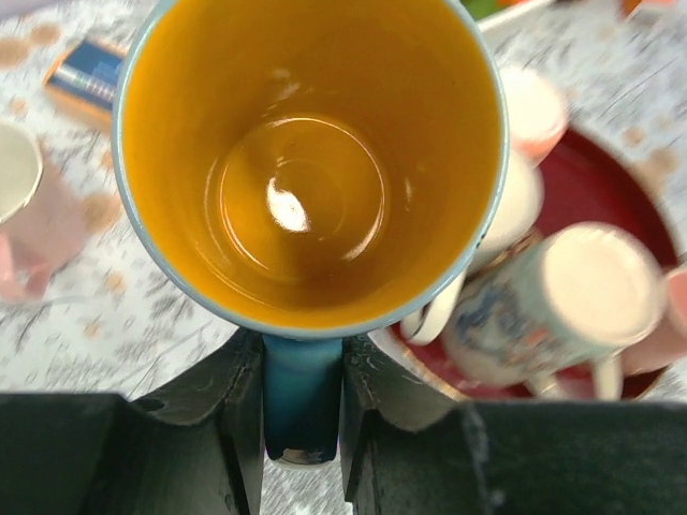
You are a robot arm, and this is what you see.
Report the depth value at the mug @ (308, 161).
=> ~147 millimeters
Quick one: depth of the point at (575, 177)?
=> ~479 millimeters
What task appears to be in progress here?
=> A gripper seems to be picking up or moving a cup.
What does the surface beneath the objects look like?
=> It is a whitish surface with grey markings and scattered tan spots.
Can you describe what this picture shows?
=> A dark gripper holds a cup with a yellow-orange inside and a blue outside above a patterned surface, with several mugs on a dark red round tray to the right and a pink mug and a small blue-and-orange box to the left.
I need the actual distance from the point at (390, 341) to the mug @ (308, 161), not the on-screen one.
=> ~267 millimeters
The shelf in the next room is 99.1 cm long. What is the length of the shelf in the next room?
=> The shelf in the next room is 99.1 cm long.
